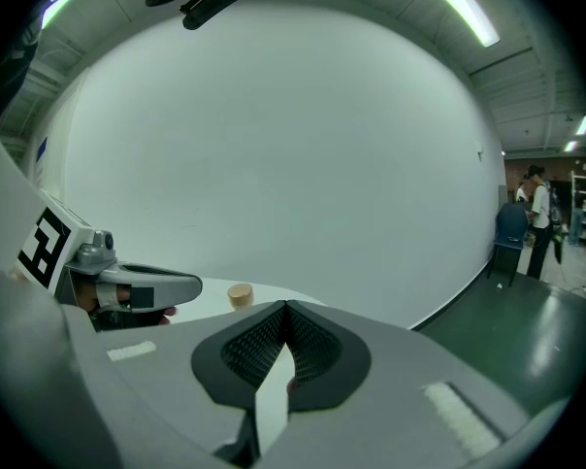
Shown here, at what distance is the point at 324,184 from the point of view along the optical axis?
1.506ft

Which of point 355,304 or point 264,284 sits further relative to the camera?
point 355,304

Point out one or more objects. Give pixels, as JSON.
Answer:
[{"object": "container", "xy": [239, 295]}]

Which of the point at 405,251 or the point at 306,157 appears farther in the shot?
the point at 405,251

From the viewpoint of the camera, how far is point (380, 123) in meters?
0.452

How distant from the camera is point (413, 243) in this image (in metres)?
0.574

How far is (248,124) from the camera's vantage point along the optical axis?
38.5cm

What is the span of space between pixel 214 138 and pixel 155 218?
32.9 cm

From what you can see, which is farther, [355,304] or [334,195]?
[355,304]

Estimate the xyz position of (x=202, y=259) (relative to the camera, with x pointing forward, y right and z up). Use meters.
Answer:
(0.431, -0.295, -0.083)

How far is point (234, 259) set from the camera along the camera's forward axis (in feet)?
1.473

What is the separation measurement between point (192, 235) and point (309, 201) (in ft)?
1.275

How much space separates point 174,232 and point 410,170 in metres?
0.942

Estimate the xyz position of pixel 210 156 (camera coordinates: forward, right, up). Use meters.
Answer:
(0.383, -0.254, 0.239)

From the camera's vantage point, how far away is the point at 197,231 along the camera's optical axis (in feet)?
1.358

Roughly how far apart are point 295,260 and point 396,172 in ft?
1.734

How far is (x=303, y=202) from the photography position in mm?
457

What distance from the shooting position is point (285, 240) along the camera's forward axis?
1.533 ft
